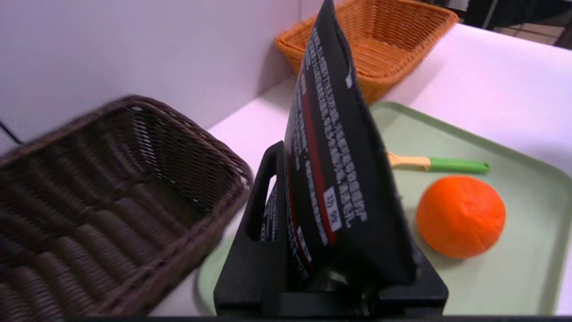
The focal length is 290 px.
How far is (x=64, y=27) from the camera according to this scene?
242 mm

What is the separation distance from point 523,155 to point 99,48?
0.500 meters

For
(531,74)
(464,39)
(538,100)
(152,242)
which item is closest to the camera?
(152,242)

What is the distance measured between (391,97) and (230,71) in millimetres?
266

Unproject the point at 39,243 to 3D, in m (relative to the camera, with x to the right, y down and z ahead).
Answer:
(-0.249, 0.082, 0.288)

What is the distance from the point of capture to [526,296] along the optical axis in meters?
0.261

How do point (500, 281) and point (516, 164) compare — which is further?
point (516, 164)

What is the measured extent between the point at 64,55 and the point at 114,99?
0.060m

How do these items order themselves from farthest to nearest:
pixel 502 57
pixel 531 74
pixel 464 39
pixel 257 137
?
1. pixel 464 39
2. pixel 502 57
3. pixel 531 74
4. pixel 257 137

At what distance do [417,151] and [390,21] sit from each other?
12.71 inches

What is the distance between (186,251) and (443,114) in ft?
1.385

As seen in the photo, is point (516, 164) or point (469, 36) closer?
point (516, 164)

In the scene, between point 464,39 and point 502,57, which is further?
point 464,39

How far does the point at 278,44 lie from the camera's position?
43.2 cm

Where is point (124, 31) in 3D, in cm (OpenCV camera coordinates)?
(-15.7, -12.7, 27.8)

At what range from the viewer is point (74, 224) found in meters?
0.308

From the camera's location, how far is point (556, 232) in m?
0.303

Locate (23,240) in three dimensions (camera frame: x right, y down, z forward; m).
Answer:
(-0.254, 0.075, 0.276)

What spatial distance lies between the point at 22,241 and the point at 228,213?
0.222 metres

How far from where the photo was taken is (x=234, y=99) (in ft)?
1.456

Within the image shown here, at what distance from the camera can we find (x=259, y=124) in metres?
0.443

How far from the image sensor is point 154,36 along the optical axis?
0.991 ft

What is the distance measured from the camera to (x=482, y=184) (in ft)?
0.853
